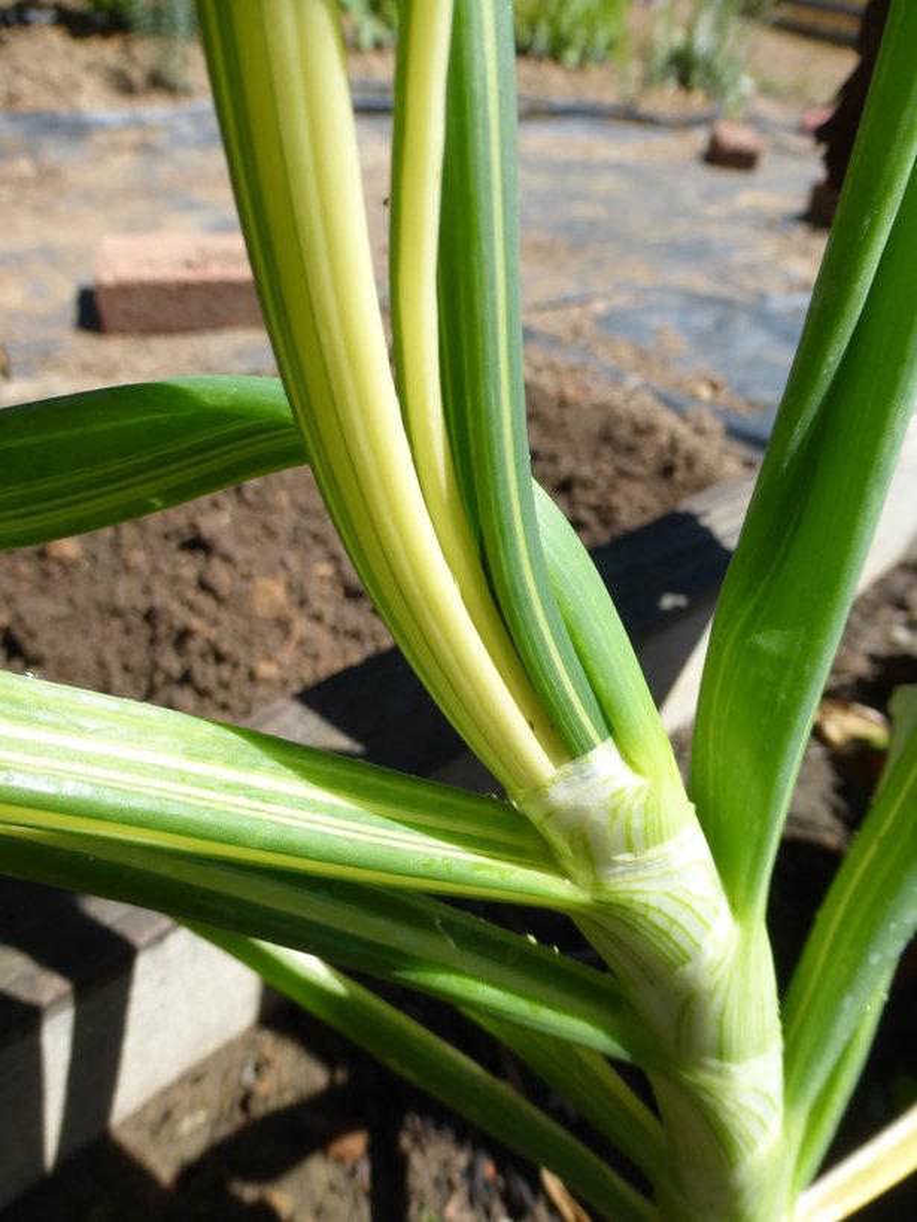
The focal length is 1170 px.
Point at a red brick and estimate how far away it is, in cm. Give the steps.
Pixel: (173, 283)
Edge pixels: (96, 280), (254, 285)
Apparent size = √((254 - 96)² + (285 - 280)²) = 158 px
True size ≈ 18.0 cm
Distance from the camera = focal length · true size / apparent size = 1170 · 18.0 / 158 = 133.3 cm
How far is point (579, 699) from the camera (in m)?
0.33
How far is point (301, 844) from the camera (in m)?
0.30
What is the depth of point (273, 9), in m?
0.24
